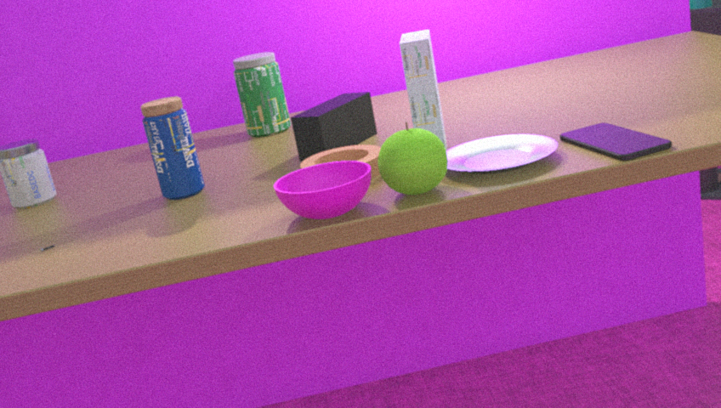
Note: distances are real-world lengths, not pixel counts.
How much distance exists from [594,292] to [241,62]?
37.70 inches

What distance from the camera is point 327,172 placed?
104.2cm

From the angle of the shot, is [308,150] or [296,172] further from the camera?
[308,150]

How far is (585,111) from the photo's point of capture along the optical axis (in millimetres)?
1229

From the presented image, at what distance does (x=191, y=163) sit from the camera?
1.167 metres

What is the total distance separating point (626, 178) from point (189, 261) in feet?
1.696

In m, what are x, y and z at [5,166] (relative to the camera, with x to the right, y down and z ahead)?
(-0.539, -0.057, 1.264)

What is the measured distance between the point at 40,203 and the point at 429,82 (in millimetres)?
640

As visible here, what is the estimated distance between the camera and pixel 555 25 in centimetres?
167.9

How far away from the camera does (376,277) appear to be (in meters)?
1.789

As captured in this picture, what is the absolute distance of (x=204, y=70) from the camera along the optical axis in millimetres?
1619

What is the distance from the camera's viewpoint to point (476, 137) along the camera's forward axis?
3.951ft

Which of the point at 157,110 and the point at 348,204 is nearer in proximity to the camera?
the point at 348,204

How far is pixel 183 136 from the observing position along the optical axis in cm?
115.3

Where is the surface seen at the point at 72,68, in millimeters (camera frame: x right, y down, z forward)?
(-550, -259, 1588)

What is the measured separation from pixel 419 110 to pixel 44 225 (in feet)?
1.812
